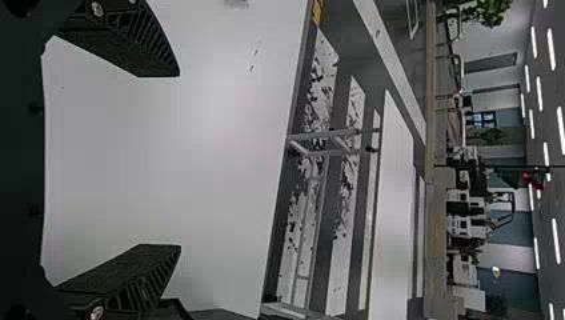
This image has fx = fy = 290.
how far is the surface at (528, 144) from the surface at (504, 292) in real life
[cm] 485.4 cm
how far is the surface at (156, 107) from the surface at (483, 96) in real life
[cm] 1198.6 cm
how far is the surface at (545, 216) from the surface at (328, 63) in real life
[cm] 937.5 cm
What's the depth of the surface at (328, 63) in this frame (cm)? 250.8 cm
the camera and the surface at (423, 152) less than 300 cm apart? no
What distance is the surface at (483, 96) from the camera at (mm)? 9929 mm
